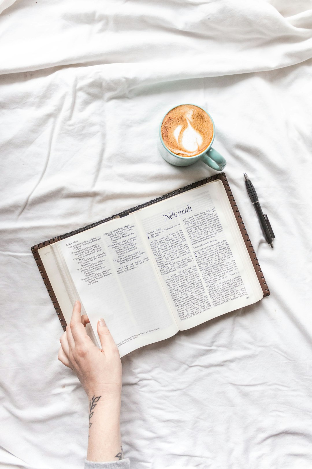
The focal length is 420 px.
Prompt: width of the brown leather book cover @ [147, 204] in m? Format: JSON
Response: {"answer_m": 0.366}

Prompt: Planning a pinch grasp on the light blue ceramic mug @ [189, 160]: how wide is it in m? Format: JSON
Response: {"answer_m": 0.095}

Prompt: Not the length, the width: how wide is the book page @ [200, 254] in m? Format: JSON
Response: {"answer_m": 0.157}

Prompt: How long is the book page @ [200, 254] from one end to the other in m? Format: JSON
Response: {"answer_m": 0.221}

